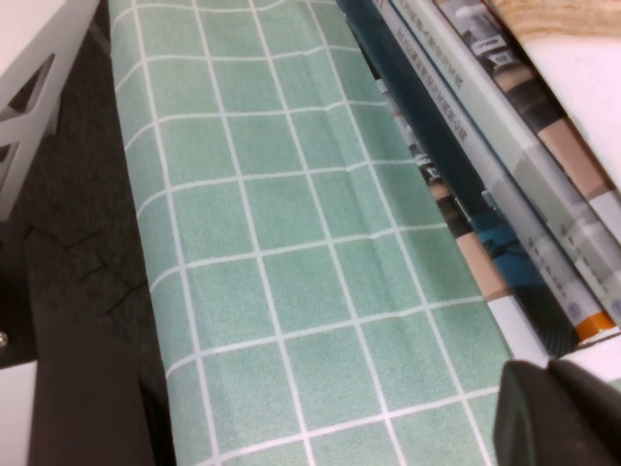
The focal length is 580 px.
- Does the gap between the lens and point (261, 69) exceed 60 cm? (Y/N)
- N
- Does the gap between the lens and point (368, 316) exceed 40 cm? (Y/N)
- N
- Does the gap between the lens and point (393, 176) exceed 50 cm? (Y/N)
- N
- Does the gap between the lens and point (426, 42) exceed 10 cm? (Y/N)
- Y
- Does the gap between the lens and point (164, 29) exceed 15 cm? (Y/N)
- Y
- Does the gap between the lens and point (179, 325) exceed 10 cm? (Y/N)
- Y
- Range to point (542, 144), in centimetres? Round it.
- approx. 21 cm
